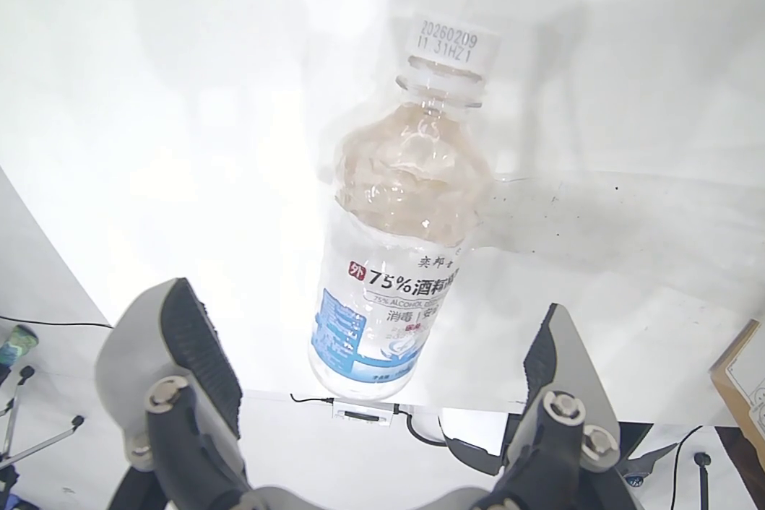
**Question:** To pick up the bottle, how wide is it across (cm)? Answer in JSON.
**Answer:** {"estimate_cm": 5.8}

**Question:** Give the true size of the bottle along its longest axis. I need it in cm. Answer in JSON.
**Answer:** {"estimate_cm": 16.6}

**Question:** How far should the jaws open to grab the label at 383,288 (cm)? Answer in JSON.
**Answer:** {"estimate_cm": 5.5}

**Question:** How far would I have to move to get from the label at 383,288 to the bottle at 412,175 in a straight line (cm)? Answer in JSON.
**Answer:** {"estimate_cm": 4.5}

